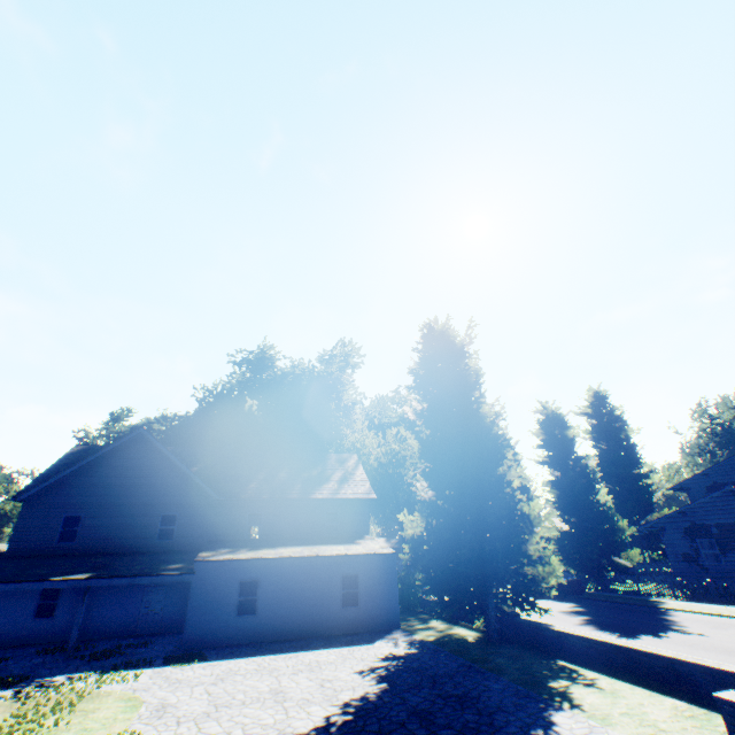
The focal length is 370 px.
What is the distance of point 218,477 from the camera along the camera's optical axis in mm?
25500

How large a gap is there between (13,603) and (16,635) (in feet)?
4.99

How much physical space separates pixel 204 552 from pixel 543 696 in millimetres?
16016

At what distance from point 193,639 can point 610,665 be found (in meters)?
16.3

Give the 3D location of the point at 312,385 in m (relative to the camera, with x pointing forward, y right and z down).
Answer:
(41.59, -6.17, 2.01)

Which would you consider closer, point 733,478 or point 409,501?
point 733,478

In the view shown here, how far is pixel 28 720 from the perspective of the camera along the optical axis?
9.21 metres

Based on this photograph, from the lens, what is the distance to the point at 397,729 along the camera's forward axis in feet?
26.5

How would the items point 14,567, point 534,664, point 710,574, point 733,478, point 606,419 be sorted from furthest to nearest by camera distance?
point 606,419 → point 733,478 → point 710,574 → point 14,567 → point 534,664

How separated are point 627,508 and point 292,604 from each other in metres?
50.6

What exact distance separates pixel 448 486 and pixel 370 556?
629cm

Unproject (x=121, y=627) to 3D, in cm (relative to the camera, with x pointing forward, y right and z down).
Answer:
(1955, -1310, 1384)

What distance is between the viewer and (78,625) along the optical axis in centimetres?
1588

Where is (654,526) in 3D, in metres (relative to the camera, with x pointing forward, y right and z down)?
(28.27, 22.04, 12.23)

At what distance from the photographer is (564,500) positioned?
30.6 metres

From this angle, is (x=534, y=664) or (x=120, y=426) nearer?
(x=534, y=664)

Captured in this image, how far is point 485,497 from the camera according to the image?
16.3m

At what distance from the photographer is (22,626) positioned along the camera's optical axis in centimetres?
1855

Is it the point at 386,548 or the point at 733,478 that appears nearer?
the point at 386,548

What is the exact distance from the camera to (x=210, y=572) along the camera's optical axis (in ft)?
57.6

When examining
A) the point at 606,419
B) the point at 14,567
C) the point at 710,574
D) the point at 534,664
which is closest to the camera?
the point at 534,664

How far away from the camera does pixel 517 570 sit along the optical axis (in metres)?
16.8

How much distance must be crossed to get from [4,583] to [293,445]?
2326cm
